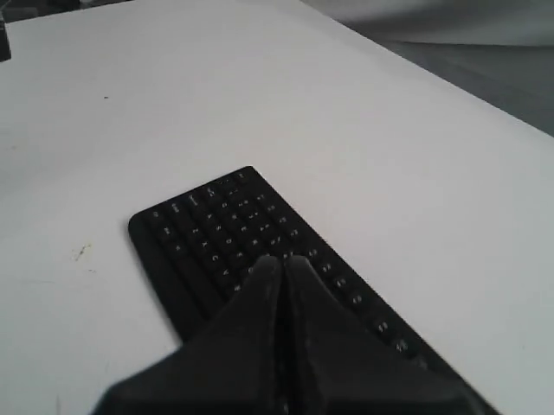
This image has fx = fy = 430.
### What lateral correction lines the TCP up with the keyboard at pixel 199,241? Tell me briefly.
From here, 6.8 cm left.

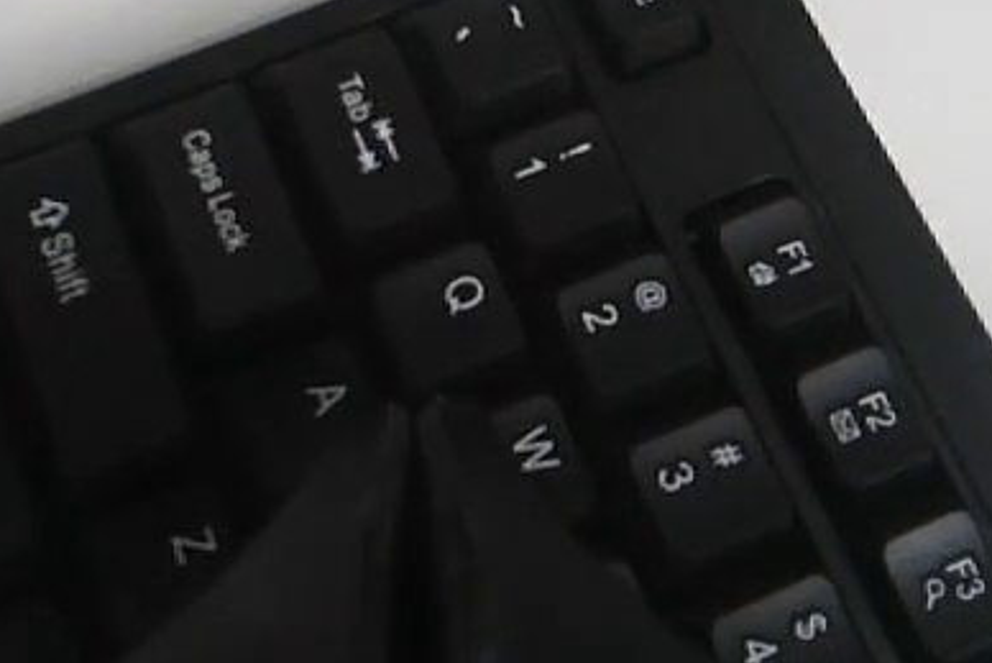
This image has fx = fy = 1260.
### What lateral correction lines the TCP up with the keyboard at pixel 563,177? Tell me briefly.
From here, 1.9 cm right.

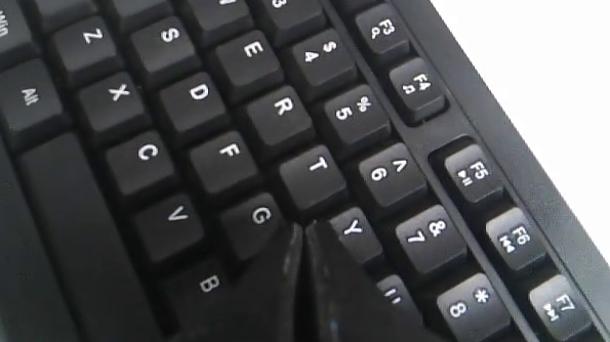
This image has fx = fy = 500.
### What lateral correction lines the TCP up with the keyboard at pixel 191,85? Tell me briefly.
From here, 3.0 cm left.

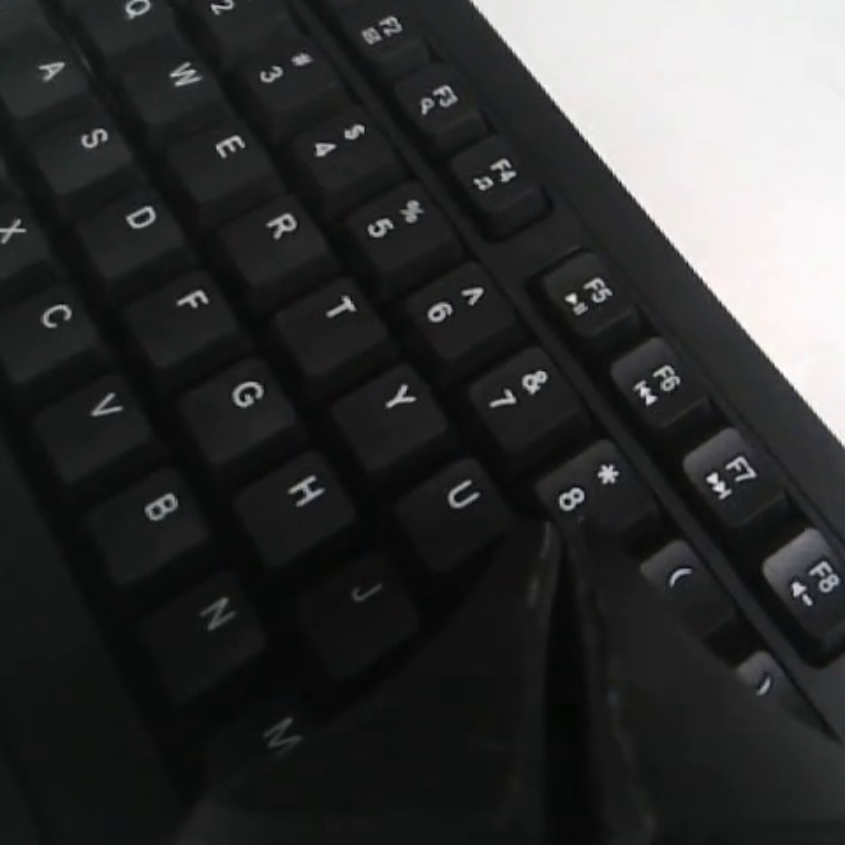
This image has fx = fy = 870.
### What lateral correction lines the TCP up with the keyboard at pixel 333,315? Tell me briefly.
From here, 3.6 cm left.

